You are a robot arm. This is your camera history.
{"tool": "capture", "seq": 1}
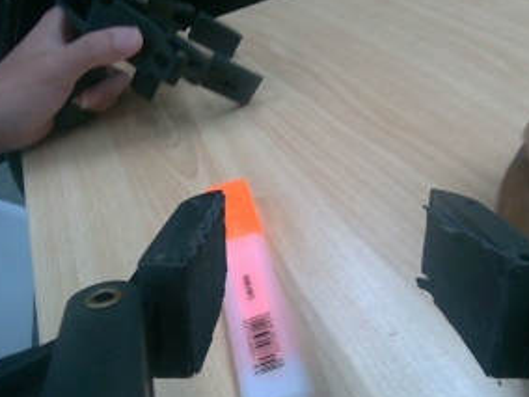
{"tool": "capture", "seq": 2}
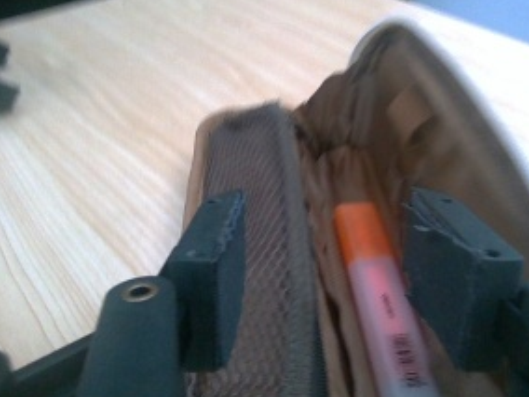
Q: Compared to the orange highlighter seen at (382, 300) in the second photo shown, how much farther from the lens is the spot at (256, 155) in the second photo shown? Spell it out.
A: three centimetres
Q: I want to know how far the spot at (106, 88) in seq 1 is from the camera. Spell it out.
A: thirty centimetres
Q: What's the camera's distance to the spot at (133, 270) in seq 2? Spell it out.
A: twenty-two centimetres
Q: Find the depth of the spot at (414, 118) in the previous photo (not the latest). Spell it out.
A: twenty-five centimetres
